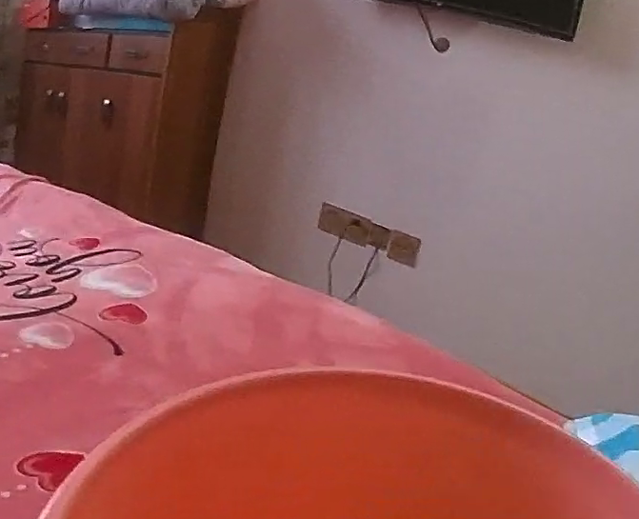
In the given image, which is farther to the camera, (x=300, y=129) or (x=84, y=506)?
(x=300, y=129)

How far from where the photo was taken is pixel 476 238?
1617mm

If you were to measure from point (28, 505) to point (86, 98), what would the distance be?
1831mm

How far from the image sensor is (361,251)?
1.83 metres

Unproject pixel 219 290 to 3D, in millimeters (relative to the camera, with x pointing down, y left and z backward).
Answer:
(41, 139, -809)

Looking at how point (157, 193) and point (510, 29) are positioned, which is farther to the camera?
point (157, 193)

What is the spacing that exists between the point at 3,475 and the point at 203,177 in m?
1.71

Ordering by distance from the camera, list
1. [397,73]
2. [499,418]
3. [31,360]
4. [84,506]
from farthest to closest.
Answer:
[397,73]
[31,360]
[499,418]
[84,506]

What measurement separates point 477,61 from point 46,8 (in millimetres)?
1559

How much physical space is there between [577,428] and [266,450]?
1.535 feet

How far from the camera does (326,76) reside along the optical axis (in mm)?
1783

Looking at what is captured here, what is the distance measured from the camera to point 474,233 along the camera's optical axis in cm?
161.8

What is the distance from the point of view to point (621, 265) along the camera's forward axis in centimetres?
139.7

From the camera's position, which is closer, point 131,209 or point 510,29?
point 510,29

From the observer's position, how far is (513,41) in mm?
1450

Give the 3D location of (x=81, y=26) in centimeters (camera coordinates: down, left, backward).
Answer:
(-90.1, 85.1, -191.2)

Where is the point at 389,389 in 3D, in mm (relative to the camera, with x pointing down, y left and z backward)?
(53, -29, -237)

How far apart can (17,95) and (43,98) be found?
0.22 metres

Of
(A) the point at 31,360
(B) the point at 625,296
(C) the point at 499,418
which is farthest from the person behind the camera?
(B) the point at 625,296

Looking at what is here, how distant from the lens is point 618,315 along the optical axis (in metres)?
1.42

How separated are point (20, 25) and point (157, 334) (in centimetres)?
209.4

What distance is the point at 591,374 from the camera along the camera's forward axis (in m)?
1.48

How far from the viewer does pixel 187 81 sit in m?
1.82
